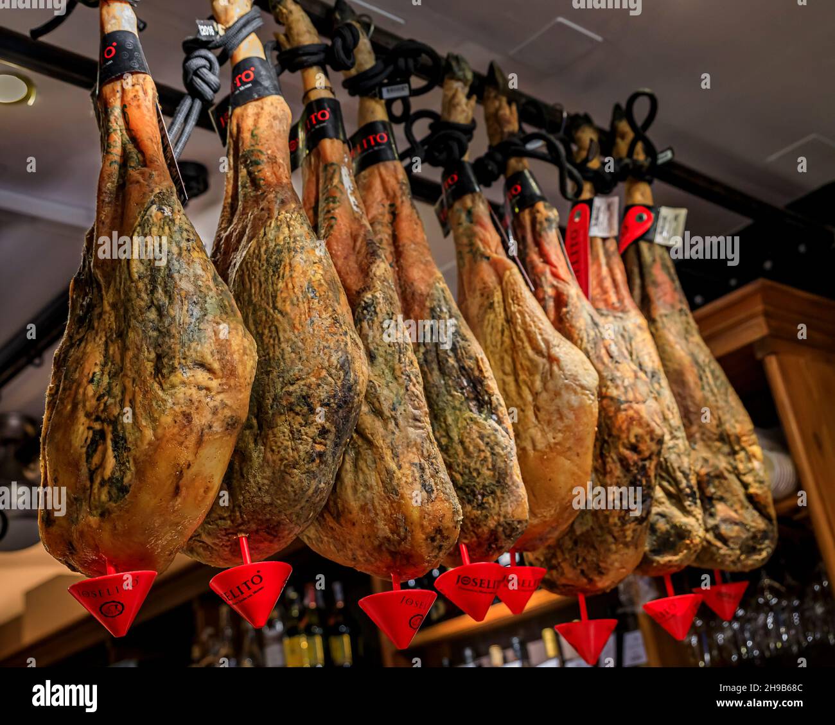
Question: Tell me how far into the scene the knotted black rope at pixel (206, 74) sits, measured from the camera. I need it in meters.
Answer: 1.74m.

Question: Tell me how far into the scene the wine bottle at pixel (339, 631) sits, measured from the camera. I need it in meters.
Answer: 3.97m.

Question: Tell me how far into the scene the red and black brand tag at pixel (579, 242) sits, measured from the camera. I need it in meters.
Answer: 2.21m.

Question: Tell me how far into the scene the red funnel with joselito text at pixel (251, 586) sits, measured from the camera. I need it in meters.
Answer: 1.57m.

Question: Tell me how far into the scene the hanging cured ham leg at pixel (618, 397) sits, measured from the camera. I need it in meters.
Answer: 1.98m.

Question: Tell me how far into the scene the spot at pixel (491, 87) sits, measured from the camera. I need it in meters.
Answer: 2.26m.

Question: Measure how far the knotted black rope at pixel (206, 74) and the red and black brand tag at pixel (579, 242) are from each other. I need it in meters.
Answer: 0.72m.

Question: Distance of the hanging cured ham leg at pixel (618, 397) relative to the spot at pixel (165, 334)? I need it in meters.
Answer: 0.72m.

